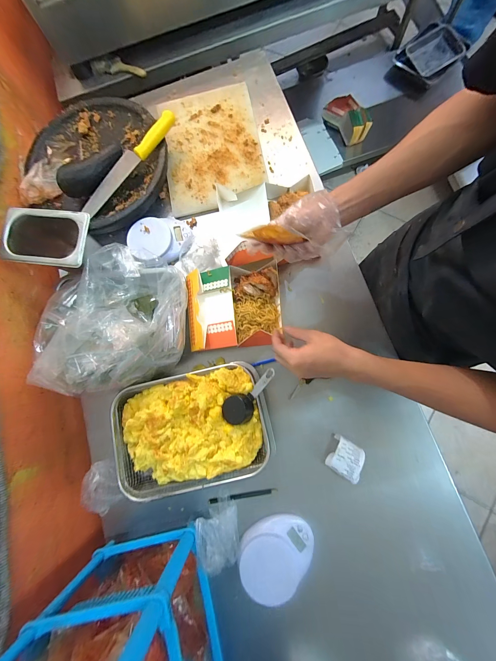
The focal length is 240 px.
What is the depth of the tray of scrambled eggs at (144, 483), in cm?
49.2
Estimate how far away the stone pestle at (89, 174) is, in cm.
58.2
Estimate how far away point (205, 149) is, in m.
0.620
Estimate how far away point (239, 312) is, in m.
0.496
